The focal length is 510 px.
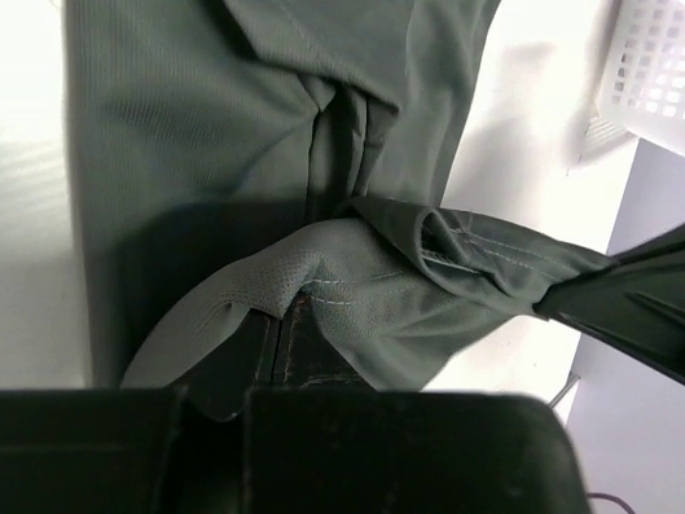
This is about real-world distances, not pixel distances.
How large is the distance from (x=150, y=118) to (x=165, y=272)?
5.6 cm

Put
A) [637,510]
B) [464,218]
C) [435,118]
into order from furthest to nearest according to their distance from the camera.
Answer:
[637,510], [435,118], [464,218]

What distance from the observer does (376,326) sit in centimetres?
17.3

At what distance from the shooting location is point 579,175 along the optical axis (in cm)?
47.8

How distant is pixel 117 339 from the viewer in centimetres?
17.7

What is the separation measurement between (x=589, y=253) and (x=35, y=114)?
0.22 meters

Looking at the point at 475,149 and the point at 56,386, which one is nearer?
the point at 56,386

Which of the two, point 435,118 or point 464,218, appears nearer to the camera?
point 464,218

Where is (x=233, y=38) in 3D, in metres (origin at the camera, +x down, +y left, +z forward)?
(-0.073, 0.036, 0.165)

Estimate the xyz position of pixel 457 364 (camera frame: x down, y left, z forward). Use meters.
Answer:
(0.089, -0.095, 0.433)

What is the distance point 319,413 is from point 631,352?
23.3cm

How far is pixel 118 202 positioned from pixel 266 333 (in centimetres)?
8.3

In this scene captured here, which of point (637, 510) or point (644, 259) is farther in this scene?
point (637, 510)

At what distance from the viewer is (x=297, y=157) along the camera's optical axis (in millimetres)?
202

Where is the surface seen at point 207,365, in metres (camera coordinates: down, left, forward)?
(0.019, 0.024, 0.089)

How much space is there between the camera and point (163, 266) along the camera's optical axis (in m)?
0.18

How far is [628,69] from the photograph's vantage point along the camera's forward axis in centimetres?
40.2

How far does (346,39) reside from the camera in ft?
0.61

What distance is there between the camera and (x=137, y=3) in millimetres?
141

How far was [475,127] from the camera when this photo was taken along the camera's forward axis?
0.32 metres

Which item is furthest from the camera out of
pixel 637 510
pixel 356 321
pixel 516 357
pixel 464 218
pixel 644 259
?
pixel 637 510

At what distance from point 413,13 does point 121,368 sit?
0.19 metres

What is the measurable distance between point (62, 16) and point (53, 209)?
0.184 feet
